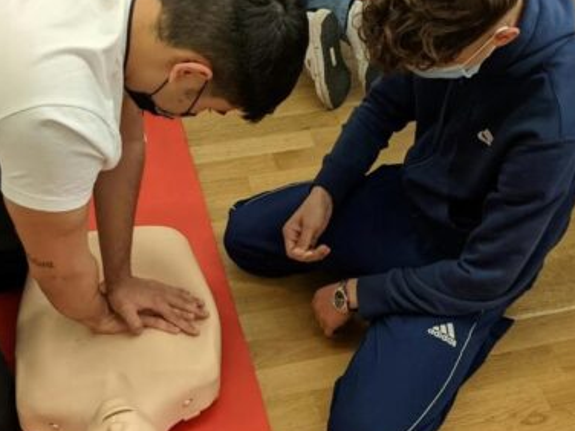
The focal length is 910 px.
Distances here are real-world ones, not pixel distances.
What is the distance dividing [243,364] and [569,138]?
2.23ft

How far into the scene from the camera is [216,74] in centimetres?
106

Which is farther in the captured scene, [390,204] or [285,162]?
[285,162]

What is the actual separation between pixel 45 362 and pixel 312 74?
989 mm

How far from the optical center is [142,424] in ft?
4.37

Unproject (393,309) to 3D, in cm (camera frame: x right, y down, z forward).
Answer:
(17, 15, 146)

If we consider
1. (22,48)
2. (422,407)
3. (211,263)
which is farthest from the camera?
(211,263)

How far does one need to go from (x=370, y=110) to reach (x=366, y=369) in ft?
1.51

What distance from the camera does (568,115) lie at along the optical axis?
1236 mm

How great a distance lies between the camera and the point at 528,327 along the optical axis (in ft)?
5.40

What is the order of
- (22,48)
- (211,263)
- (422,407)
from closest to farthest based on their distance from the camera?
(22,48) < (422,407) < (211,263)

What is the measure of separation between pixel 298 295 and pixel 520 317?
1.35 ft

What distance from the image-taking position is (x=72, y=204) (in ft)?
3.56

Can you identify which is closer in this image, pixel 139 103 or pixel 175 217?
pixel 139 103

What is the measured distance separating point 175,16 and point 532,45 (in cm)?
49

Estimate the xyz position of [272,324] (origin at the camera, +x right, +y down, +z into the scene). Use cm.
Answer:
(-3, 20, 165)

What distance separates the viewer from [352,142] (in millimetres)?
1608

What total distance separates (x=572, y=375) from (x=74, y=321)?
0.85m

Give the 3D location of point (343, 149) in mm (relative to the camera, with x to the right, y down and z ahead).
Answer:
(99, -118, 1612)

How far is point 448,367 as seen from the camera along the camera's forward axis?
1.43m

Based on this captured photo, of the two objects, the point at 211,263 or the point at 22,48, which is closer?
the point at 22,48

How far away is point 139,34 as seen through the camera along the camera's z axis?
108 centimetres

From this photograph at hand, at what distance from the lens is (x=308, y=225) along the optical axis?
5.17 feet
